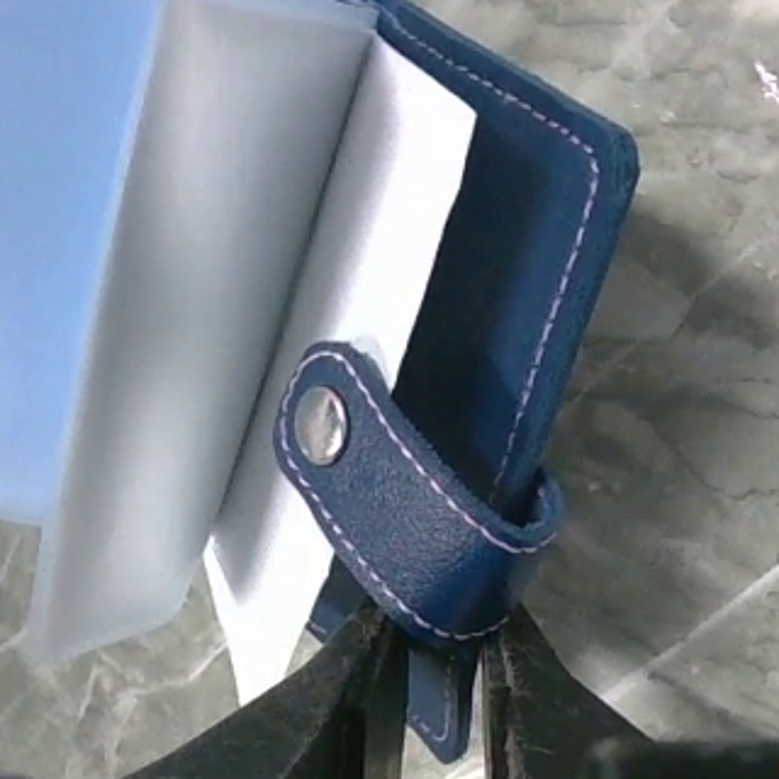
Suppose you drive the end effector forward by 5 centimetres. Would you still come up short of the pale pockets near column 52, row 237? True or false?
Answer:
false
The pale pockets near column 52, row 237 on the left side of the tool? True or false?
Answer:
true
